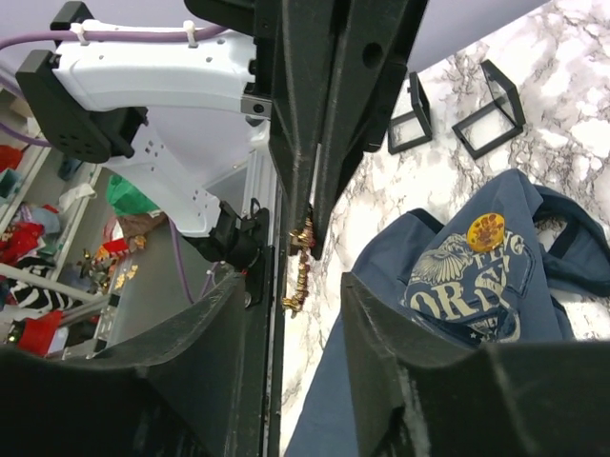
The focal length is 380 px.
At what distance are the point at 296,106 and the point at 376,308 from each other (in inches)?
3.29

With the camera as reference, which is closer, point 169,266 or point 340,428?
point 340,428

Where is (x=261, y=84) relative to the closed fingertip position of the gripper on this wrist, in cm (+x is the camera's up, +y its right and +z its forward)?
(9.6, -1.8, 4.6)

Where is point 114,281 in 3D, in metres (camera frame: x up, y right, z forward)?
(-0.137, -0.519, 1.001)

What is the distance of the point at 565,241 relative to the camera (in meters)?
0.39

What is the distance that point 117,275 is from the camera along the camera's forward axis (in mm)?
1011

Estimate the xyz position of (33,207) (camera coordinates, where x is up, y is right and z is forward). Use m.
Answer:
(0.128, -1.493, 2.017)

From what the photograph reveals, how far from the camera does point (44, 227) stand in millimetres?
1983

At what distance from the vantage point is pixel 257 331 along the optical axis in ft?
1.99

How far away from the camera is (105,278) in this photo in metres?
2.14

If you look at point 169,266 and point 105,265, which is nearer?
point 169,266

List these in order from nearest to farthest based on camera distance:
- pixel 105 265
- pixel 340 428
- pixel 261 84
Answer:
1. pixel 261 84
2. pixel 340 428
3. pixel 105 265

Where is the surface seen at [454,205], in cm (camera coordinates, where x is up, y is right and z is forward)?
(3.4, 19.4, 49.4)

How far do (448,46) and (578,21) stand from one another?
7.40 inches

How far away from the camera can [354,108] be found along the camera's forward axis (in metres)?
0.14

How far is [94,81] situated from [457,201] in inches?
16.90

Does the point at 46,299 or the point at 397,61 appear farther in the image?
the point at 46,299

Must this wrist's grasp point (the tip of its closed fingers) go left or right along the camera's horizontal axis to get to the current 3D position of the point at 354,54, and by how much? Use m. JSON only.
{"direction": "right", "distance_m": 0.024}

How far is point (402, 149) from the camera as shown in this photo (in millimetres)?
593

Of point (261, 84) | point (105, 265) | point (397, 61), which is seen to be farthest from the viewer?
point (105, 265)

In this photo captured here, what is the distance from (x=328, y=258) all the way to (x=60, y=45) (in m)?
0.42

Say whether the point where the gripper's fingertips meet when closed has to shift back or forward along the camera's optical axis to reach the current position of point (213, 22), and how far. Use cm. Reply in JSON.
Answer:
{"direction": "forward", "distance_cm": 10.1}

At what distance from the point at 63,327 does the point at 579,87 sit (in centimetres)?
126.3

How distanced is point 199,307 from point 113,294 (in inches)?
37.90

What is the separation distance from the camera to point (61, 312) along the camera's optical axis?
1073 mm

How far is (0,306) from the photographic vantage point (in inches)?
76.07

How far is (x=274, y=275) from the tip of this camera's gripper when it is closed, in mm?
503
